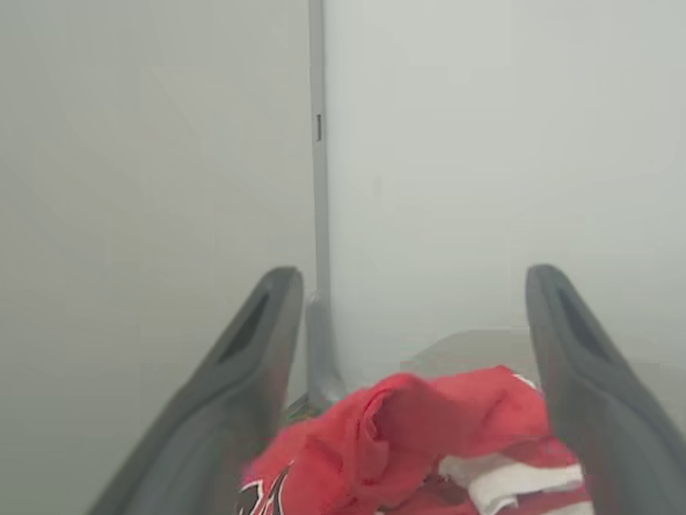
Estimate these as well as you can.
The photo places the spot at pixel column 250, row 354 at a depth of 8.6 centimetres.
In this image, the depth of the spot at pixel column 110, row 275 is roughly 64.5 centimetres.
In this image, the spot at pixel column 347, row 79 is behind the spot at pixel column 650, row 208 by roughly 22.6 centimetres.
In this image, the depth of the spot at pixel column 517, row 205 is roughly 69.2 centimetres.
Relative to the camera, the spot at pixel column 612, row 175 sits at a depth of 60.4 centimetres.
